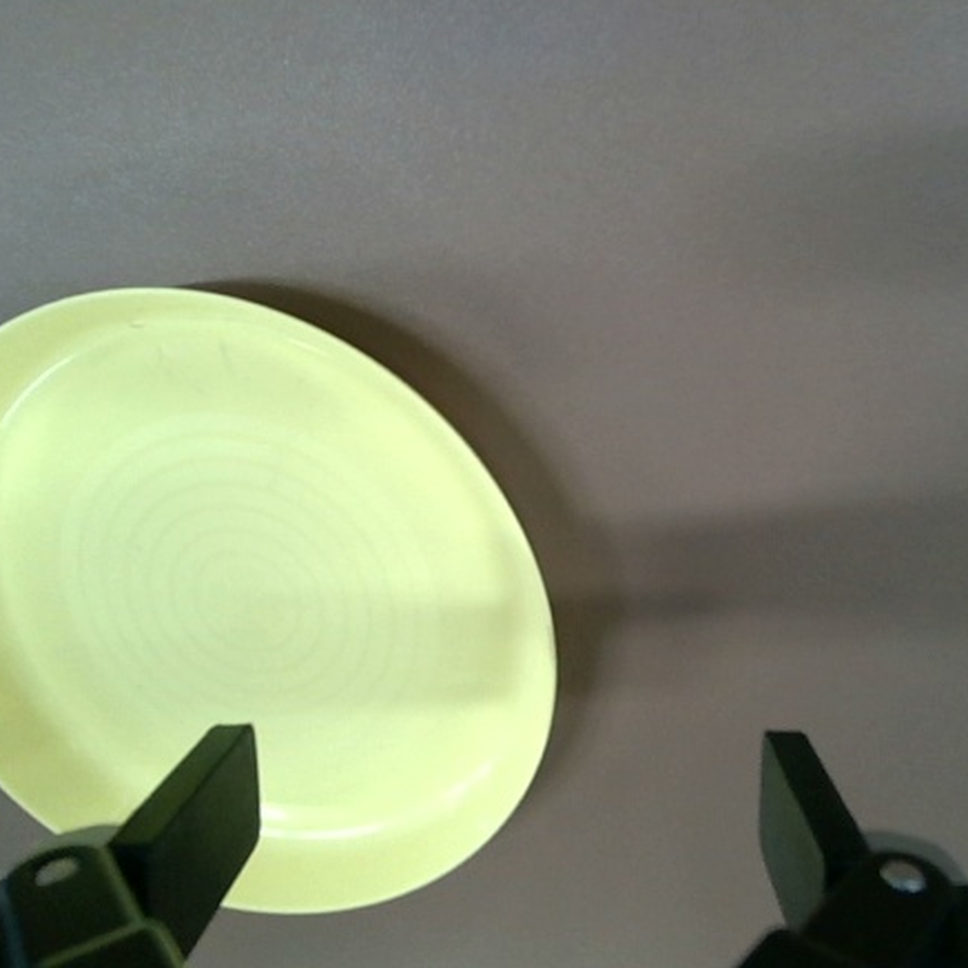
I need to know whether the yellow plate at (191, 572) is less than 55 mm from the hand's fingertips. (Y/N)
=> N
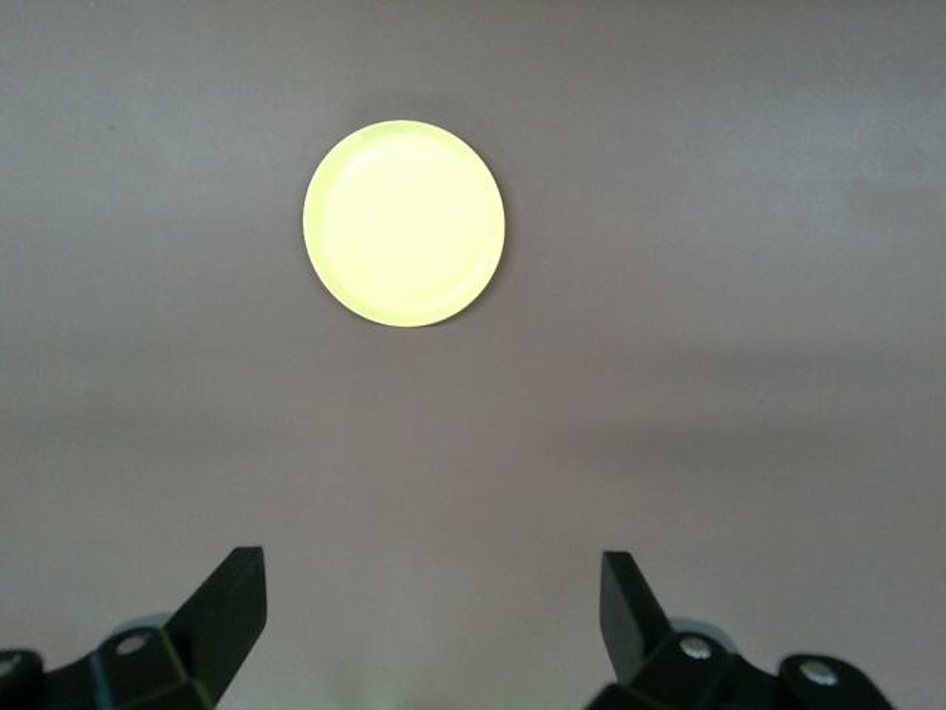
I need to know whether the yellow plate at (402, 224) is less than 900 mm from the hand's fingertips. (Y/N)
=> Y
